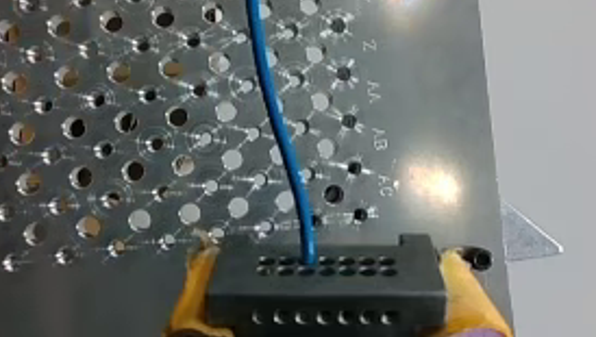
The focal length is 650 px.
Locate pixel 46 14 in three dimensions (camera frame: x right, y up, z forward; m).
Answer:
(-0.099, 0.061, 0.263)

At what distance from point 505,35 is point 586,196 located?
84mm

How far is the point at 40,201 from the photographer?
263 mm

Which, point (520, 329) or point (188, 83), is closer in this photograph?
point (188, 83)

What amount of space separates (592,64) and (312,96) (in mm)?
134

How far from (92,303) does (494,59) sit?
20.3 cm

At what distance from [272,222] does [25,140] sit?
0.338 ft

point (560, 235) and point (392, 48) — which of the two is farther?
point (560, 235)

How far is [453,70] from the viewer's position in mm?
279

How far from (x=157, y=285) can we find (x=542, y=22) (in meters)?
0.20

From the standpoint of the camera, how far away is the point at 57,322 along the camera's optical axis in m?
0.26

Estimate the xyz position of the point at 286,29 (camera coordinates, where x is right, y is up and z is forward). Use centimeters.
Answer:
(-0.5, 5.8, 27.5)

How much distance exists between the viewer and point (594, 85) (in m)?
0.30

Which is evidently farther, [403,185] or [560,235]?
[560,235]

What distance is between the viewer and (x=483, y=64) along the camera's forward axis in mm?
280

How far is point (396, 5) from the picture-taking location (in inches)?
10.90

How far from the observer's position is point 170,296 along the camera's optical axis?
26.8 cm

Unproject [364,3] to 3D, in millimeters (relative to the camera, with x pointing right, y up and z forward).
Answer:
(28, 69, 275)

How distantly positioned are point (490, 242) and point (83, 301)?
0.562 feet

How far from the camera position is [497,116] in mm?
297

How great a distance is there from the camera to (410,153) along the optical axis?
278 millimetres
